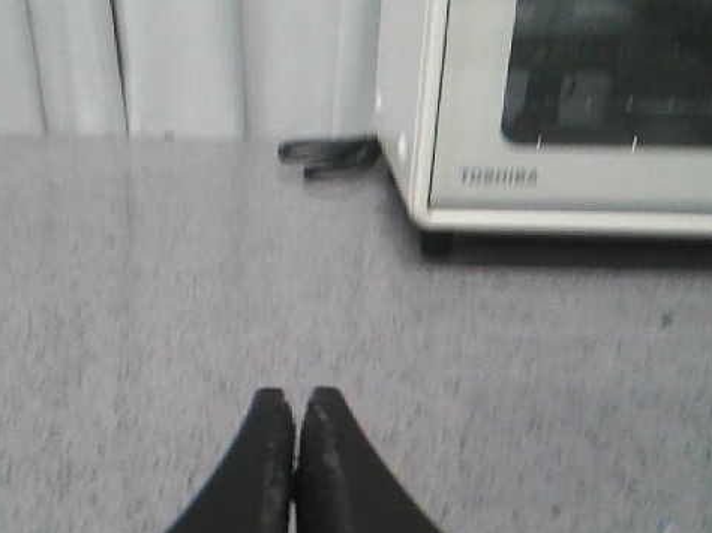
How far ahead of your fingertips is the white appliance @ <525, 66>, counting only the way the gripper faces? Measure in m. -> 0.28 metres
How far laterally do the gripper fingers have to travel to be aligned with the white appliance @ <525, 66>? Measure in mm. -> 117 millimetres right
